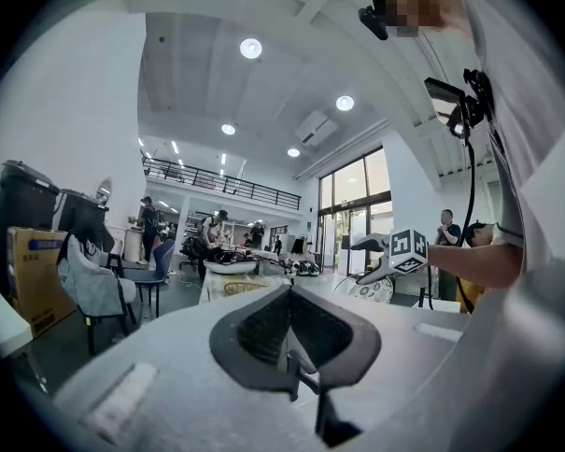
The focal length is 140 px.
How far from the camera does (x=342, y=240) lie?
5.092 meters

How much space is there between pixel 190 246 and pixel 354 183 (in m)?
5.755

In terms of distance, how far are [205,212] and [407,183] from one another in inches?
294.66

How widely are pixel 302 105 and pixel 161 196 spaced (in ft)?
21.860

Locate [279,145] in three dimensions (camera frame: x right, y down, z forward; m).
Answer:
(-0.152, -3.882, 6.128)

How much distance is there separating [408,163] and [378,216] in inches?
70.44

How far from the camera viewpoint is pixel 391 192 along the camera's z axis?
320.1cm

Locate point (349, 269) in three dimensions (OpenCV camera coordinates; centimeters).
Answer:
(232.2, 154.1, 453.5)

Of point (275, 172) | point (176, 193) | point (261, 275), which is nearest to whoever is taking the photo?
point (261, 275)

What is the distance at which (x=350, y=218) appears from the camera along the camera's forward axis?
15.989 feet

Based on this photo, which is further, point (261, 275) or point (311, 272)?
point (311, 272)

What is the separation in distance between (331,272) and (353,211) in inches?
95.48

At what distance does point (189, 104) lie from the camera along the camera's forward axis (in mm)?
3933

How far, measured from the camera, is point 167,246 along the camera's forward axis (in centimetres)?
124.1

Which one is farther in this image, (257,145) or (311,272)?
(257,145)

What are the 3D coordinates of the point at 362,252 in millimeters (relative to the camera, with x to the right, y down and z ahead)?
(2620, 906, 4213)

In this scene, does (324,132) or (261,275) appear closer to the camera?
(261,275)

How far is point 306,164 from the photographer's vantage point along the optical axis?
6.677 meters

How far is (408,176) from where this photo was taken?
2760 millimetres

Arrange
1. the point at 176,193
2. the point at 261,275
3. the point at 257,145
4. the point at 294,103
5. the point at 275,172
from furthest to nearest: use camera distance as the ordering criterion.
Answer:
the point at 275,172 > the point at 257,145 > the point at 176,193 > the point at 294,103 > the point at 261,275

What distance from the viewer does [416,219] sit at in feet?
8.372

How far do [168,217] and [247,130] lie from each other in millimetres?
5255

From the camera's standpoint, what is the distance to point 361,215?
14.629ft
